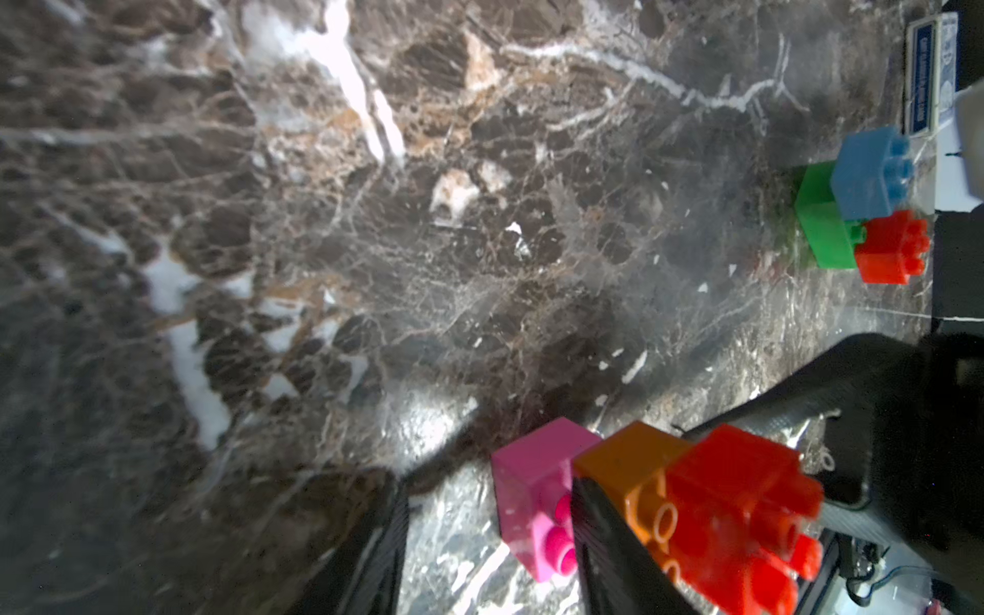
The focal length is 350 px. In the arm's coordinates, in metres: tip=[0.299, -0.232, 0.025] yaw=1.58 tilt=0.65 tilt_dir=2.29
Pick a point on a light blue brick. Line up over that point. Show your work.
Light blue brick: pixel (868, 171)
Spot straight below the gripper: (461, 469)
Offset right in the picture ≈ 0.220 m
Offset up in the picture ≈ 0.105 m
Picture right, in the arm's axes = (cos(yaw), sin(yaw)) = (cos(1.58), sin(1.58)) = (-0.009, 1.000)
Picture up, in the arm's axes = (-sin(yaw), cos(yaw)) = (-1.000, -0.009)
Move = offset right · picture right + offset up · picture up = 0.220 · (-0.009, 1.000) + 0.105 · (-1.000, -0.009) = (-0.107, 0.219) m
New position = tip + move = (0.299, -0.232) + (-0.107, 0.219) = (0.192, -0.013) m
Distance to move = √((-0.107)² + 0.219²) = 0.244 m
Lined up already (within 0.02 m)? 0.244 ≥ 0.02, so no
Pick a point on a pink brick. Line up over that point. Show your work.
Pink brick: pixel (533, 478)
Spot straight below the gripper: (461, 469)
Offset right in the picture ≈ 0.013 m
Offset up in the picture ≈ 0.003 m
Picture right, in the arm's axes = (cos(yaw), sin(yaw)) = (cos(1.58), sin(1.58)) = (-0.009, 1.000)
Picture up, in the arm's axes = (-sin(yaw), cos(yaw)) = (-1.000, -0.009)
Move = offset right · picture right + offset up · picture up = 0.013 · (-0.009, 1.000) + 0.003 · (-1.000, -0.009) = (-0.003, 0.013) m
New position = tip + move = (0.299, -0.232) + (-0.003, 0.013) = (0.296, -0.219) m
Distance to move = √((-0.003)² + 0.013²) = 0.013 m
Lined up already (within 0.02 m)? 0.013 < 0.02, so yes
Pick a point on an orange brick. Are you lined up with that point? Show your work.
Orange brick: pixel (628, 458)
Spot straight below the gripper: (461, 469)
Offset right in the picture ≈ 0.036 m
Offset up in the picture ≈ 0.008 m
Picture right, in the arm's axes = (cos(yaw), sin(yaw)) = (cos(1.58), sin(1.58)) = (-0.009, 1.000)
Picture up, in the arm's axes = (-sin(yaw), cos(yaw)) = (-1.000, -0.009)
Move = offset right · picture right + offset up · picture up = 0.036 · (-0.009, 1.000) + 0.008 · (-1.000, -0.009) = (-0.008, 0.036) m
New position = tip + move = (0.299, -0.232) + (-0.008, 0.036) = (0.291, -0.196) m
Distance to move = √((-0.008)² + 0.036²) = 0.037 m
Lined up (within 0.02 m)? 0.037 ≥ 0.02, so no
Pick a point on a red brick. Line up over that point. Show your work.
Red brick: pixel (746, 506)
Spot straight below the gripper: (461, 469)
Offset right in the picture ≈ 0.048 m
Offset up in the picture ≈ 0.005 m (measured parallel to the ground, though from here the point appears below the landing spot)
Picture right, in the arm's axes = (cos(yaw), sin(yaw)) = (cos(1.58), sin(1.58)) = (-0.009, 1.000)
Picture up, in the arm's axes = (-sin(yaw), cos(yaw)) = (-1.000, -0.009)
Move = offset right · picture right + offset up · picture up = 0.048 · (-0.009, 1.000) + 0.005 · (-1.000, -0.009) = (-0.005, 0.048) m
New position = tip + move = (0.299, -0.232) + (-0.005, 0.048) = (0.294, -0.184) m
Distance to move = √((-0.005)² + 0.048²) = 0.048 m
Lined up already (within 0.02 m)? 0.048 ≥ 0.02, so no
